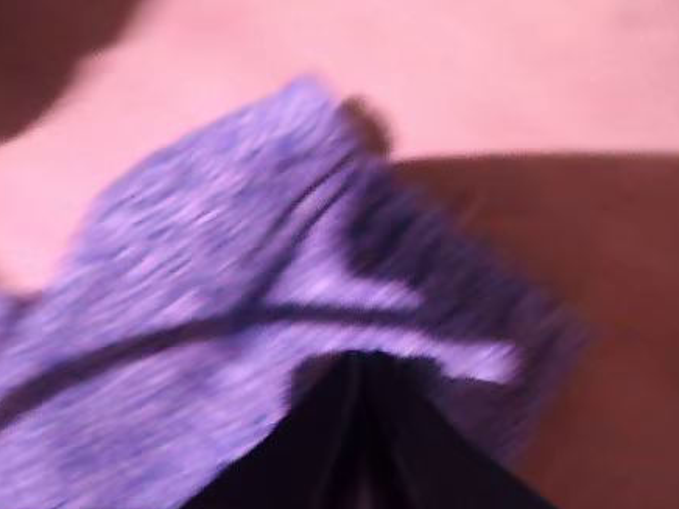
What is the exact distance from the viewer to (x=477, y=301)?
0.134m

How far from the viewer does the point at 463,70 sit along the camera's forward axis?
145 mm

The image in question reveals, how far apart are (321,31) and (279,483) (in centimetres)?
9.6

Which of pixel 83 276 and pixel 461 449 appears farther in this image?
pixel 83 276

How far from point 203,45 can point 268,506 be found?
0.100 m

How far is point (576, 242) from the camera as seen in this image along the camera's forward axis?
0.143 m

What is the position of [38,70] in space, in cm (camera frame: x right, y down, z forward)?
(-6.3, -3.9, 14.8)

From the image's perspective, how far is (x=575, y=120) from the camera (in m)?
0.144

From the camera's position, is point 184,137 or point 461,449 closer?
point 461,449

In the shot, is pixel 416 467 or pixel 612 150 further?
pixel 612 150

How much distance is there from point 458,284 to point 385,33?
0.055 m

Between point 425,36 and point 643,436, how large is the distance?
92 millimetres

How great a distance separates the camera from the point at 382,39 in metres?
0.146

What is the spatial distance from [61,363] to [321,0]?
9.0 centimetres

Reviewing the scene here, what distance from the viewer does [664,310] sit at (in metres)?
0.142

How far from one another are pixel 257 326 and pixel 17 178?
60mm

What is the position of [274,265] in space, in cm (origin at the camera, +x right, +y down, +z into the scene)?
(-1.3, 0.2, 13.7)

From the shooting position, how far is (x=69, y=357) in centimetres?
13.9

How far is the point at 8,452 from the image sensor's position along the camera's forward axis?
137mm

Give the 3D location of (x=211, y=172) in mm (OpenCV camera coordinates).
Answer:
(-26, -16, 140)

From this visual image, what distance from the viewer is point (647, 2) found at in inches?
5.70
